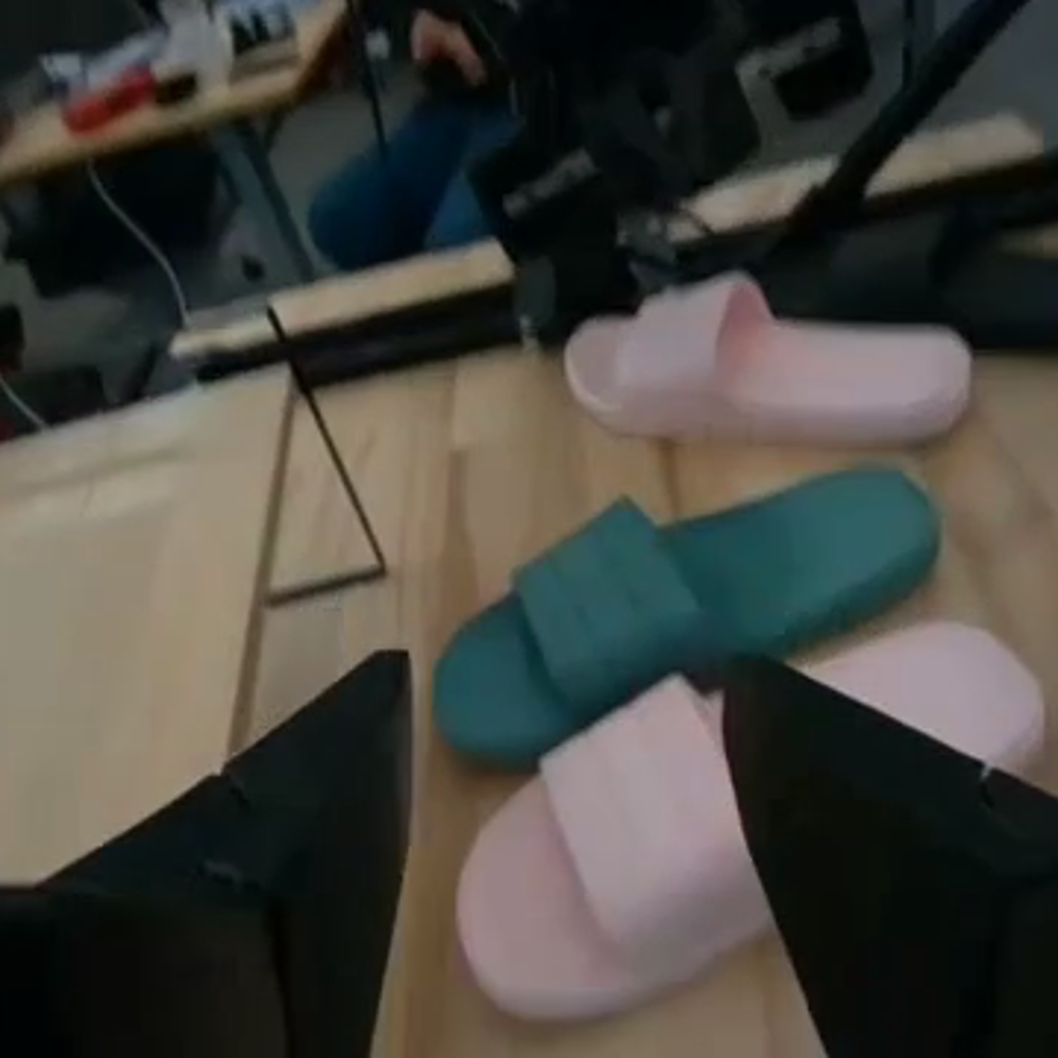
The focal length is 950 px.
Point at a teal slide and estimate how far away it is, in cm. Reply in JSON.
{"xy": [639, 603], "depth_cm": 42.9}
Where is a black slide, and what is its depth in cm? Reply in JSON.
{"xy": [912, 274], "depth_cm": 57.1}
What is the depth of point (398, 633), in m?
0.539
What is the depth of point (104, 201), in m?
2.395
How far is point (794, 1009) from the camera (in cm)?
34.5
